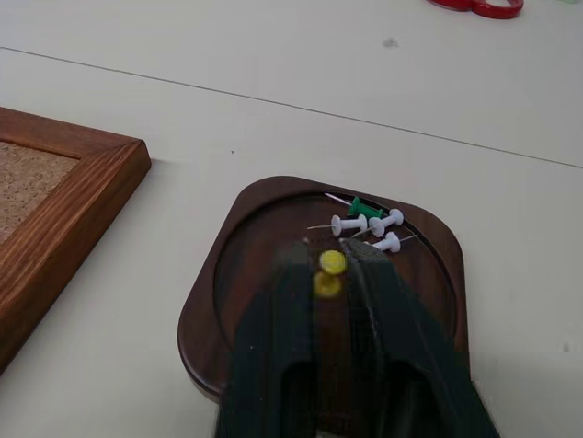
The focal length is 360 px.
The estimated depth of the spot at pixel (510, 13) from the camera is 339mm.
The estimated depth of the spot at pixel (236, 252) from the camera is 140mm.
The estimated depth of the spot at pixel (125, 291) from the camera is 133mm.
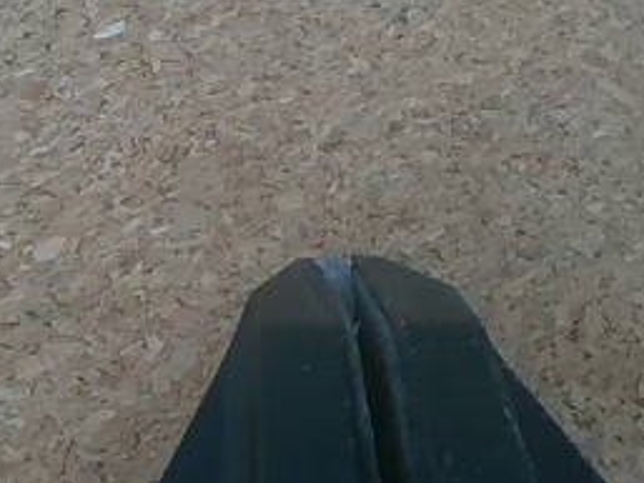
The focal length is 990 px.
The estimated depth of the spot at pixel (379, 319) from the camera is 88mm.
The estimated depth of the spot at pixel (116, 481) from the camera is 95mm.
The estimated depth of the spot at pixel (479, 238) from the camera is 114mm.
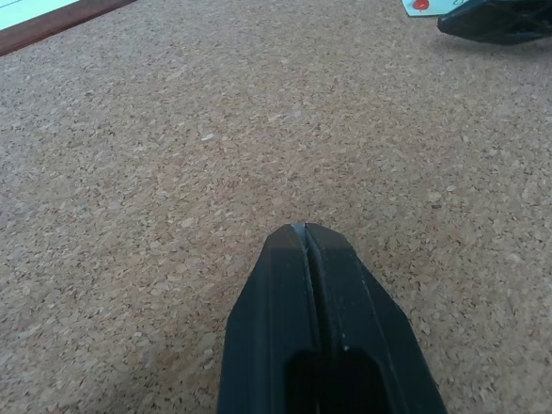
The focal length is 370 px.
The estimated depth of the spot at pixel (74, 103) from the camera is 141mm.
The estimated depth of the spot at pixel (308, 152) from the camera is 126mm.
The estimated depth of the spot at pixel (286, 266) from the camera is 79mm.
